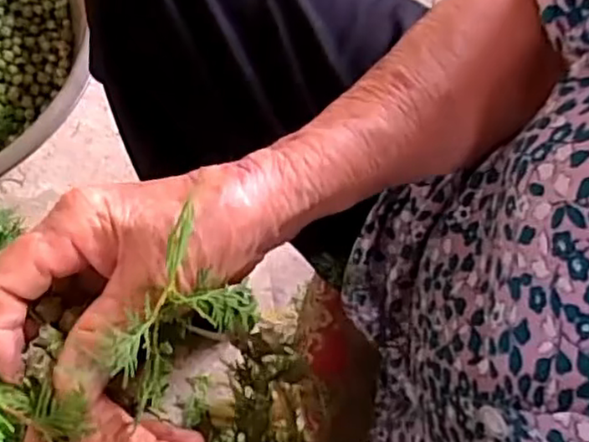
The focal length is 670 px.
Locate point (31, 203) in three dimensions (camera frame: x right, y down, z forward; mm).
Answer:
(-303, -20, 729)

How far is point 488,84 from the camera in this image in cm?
31.5

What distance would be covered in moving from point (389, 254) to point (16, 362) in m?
0.247

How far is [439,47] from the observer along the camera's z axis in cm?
31.5

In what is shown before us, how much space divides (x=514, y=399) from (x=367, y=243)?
15.4 centimetres

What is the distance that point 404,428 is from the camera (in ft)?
1.279

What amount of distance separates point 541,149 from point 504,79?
0.151 ft

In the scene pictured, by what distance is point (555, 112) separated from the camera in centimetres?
29.3

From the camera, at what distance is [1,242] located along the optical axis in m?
0.674

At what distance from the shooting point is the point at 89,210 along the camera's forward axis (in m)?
0.245

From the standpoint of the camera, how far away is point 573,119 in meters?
0.283

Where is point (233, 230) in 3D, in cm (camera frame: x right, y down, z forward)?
(-2.5, 0.3, 25.6)

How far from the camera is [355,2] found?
417 mm

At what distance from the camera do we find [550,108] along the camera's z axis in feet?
0.978

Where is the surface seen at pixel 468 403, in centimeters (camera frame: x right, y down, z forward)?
(7.1, 7.6, 31.3)
